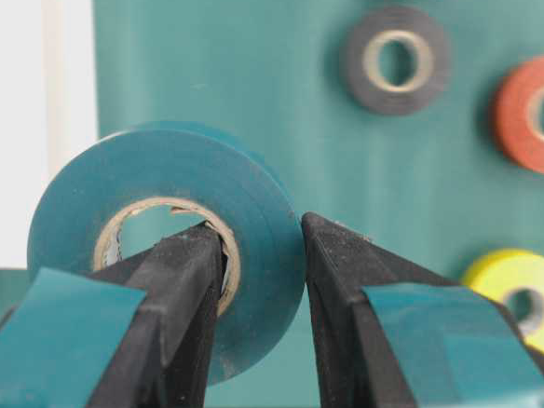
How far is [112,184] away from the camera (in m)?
0.142

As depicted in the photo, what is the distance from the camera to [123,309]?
0.088m

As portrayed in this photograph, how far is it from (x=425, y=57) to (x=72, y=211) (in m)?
0.281

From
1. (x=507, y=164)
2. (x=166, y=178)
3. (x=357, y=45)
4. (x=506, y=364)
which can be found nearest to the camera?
(x=506, y=364)

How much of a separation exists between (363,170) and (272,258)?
0.249 metres

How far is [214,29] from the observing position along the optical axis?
14.69 inches

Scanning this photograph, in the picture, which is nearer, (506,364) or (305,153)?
(506,364)

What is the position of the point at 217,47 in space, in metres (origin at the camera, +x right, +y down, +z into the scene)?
(-0.034, -0.099, 0.375)

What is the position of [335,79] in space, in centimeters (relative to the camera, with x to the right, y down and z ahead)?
(4.1, -8.0, 38.2)

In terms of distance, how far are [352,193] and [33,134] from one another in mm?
209

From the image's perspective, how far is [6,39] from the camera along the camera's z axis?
0.364 meters

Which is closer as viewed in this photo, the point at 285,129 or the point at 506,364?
the point at 506,364

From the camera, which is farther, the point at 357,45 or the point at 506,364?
the point at 357,45

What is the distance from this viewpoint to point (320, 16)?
0.376 metres

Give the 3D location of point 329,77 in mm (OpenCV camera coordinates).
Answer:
(37, -81, 381)

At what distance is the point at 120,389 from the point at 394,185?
0.339 m

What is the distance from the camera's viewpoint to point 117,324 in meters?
0.085

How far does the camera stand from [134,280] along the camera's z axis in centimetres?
10.6

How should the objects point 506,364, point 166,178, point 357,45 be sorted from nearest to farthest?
point 506,364 < point 166,178 < point 357,45

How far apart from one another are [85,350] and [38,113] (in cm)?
32.8

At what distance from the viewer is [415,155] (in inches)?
15.42

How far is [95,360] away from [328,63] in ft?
1.078

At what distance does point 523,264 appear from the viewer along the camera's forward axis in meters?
0.387
